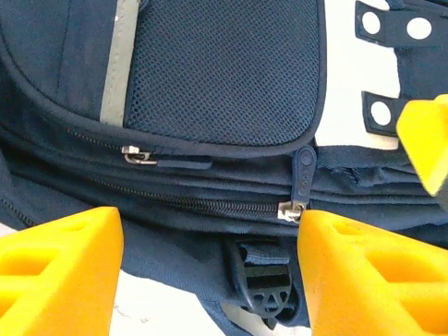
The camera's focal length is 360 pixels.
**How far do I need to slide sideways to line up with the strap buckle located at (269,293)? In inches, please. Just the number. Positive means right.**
1.0

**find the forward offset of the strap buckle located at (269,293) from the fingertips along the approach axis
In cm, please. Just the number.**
3.4

